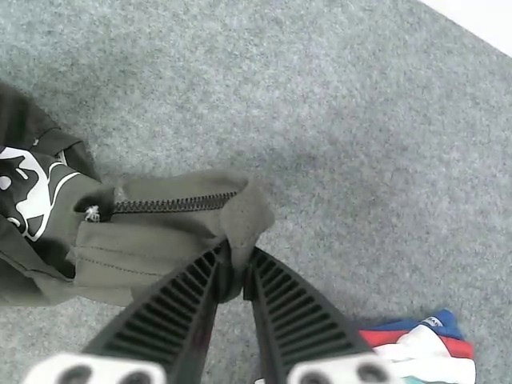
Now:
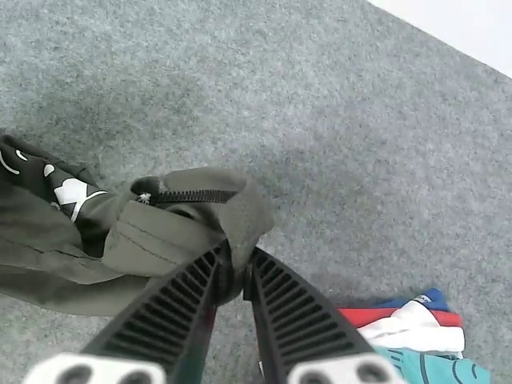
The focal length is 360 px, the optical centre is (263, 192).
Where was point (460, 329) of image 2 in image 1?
[471, 360]
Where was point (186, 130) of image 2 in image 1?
[189, 129]
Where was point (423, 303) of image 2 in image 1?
[433, 327]
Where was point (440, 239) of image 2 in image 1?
[457, 257]
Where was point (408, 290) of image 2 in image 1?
[418, 309]
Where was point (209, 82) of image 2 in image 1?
[216, 75]
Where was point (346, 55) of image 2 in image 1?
[370, 50]
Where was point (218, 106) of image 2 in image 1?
[225, 102]
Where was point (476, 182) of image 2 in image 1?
[501, 195]
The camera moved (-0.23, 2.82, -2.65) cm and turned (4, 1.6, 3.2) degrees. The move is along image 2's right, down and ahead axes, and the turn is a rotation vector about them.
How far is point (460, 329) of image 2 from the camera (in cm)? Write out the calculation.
In image 1: (471, 360)
Lens distortion: small
Corrected for the turn = (471, 360) rotated by (-4, -1.6, -3.2) degrees = (475, 377)
Shift in y = 377 − 329 = 48 px
Pixels from centre = 377 − 192 = 185 px
Depth = (focal length × move down − pixels from centre × move ahead) ÷ shift = (360 × 2.82 − 185 × (-2.65)) ÷ 48 = (1015.2 − (-490.25)) ÷ 48 = 1505.45 ÷ 48 = 31.4 cm
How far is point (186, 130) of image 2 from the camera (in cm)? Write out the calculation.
In image 1: (189, 129)
Lens distortion: small
Corrected for the turn = (189, 129) rotated by (-4, -1.6, -3.2) degrees = (177, 159)
Shift in y = 159 − 130 = 29 px
Pixels from centre = 159 − 192 = -33 px
Depth = (focal length × move down − pixels from centre × move ahead) ÷ shift = (360 × 2.82 − (-33) × (-2.65)) ÷ 29 = (1015.2 − 87.45) ÷ 29 = 927.75 ÷ 29 = 32.0 cm
